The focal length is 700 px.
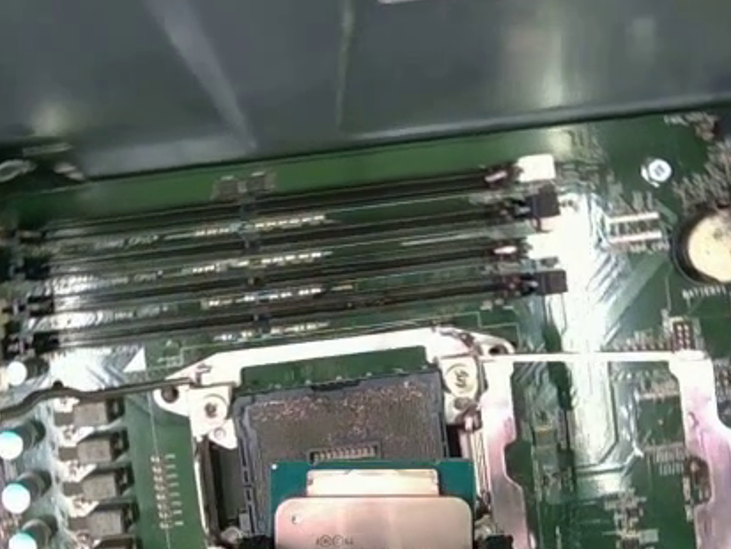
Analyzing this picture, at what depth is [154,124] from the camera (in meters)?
0.155

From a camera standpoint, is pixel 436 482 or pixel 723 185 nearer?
pixel 436 482

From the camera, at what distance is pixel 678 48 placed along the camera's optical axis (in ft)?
0.484

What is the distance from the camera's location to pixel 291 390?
0.648 feet

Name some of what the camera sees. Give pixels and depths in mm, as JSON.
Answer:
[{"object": "coin battery", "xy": [719, 243], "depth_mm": 202}, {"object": "case wall", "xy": [300, 48], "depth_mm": 115}, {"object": "square metal-framed socket", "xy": [335, 422], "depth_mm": 198}]

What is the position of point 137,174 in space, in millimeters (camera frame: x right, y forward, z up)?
(-66, 199, 29)

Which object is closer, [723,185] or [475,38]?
[475,38]

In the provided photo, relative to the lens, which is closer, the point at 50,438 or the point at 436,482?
the point at 436,482

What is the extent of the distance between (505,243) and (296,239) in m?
0.058

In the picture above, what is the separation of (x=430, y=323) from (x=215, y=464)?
74 mm

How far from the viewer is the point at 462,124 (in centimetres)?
19.7

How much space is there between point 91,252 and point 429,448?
0.364 feet

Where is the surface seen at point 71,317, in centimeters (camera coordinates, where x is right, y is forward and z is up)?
(-8.4, 19.6, -1.2)

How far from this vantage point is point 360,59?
0.412ft

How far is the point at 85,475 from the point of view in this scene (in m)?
0.195

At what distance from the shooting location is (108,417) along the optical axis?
0.192 meters

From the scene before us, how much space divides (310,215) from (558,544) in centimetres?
12.0

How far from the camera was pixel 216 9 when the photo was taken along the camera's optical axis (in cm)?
9.5
